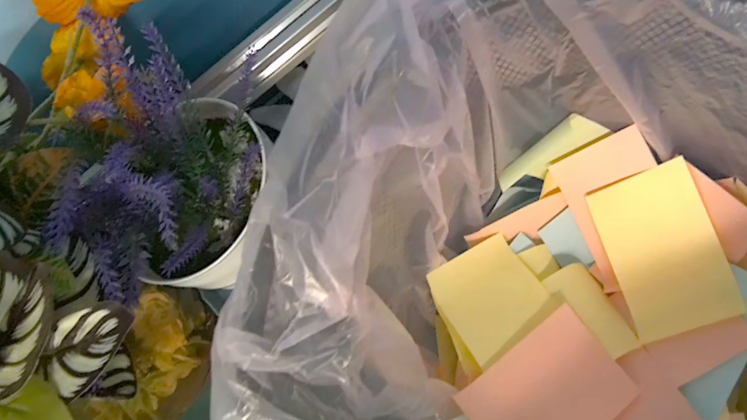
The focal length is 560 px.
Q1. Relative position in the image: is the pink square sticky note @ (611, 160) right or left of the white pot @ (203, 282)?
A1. Right.

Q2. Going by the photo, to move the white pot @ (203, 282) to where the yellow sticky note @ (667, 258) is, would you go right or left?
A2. Right.

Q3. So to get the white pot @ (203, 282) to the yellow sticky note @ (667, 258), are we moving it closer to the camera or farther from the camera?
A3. Closer.

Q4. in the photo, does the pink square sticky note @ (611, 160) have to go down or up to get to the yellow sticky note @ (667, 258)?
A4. Down.

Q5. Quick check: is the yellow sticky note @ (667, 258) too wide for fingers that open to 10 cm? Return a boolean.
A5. False

